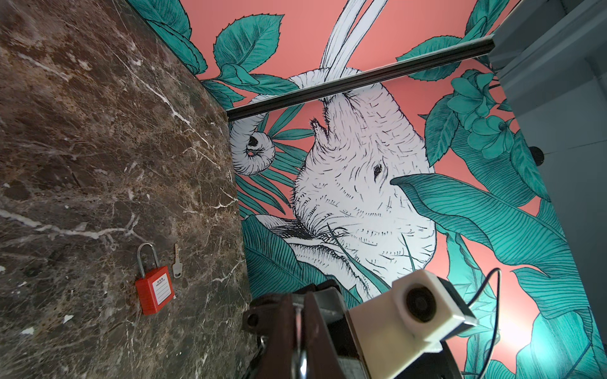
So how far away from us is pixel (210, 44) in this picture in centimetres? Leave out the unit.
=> 53.6
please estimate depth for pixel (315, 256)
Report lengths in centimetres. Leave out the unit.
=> 71.4
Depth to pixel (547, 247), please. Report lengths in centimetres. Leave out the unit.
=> 62.0
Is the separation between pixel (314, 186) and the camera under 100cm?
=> Yes.
